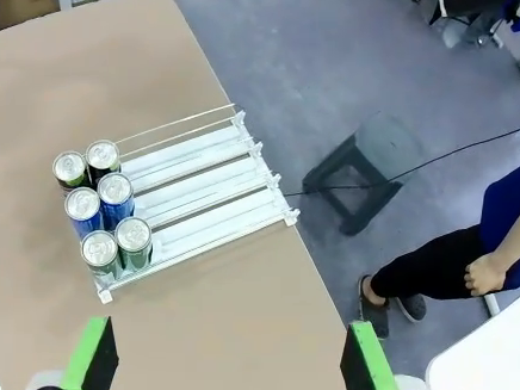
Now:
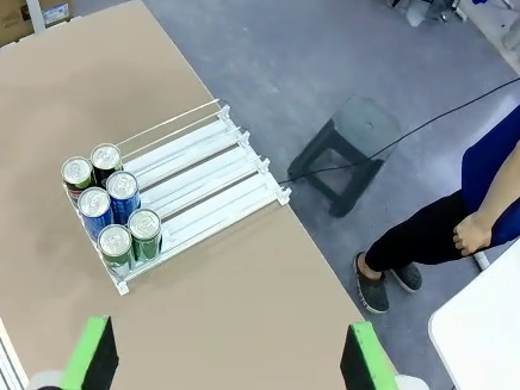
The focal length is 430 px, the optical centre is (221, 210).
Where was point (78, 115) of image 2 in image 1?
[83, 104]
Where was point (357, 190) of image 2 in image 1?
[371, 210]
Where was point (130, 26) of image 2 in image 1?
[151, 16]
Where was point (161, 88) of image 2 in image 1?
[175, 85]
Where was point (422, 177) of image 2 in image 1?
[440, 204]
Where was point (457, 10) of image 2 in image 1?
[494, 36]
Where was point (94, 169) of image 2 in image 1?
[89, 167]
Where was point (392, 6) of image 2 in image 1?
[429, 24]
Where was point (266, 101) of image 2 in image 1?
[289, 108]
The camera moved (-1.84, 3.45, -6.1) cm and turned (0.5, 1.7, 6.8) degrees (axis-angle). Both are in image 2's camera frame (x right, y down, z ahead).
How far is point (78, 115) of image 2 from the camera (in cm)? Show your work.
In image 1: (83, 104)
Lens distortion: too large to triangulate
Estimated depth ≈ 88.1 cm
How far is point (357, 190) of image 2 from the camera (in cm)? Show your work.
In image 1: (371, 210)
Lens distortion: too large to triangulate
Estimated depth ≈ 170.2 cm
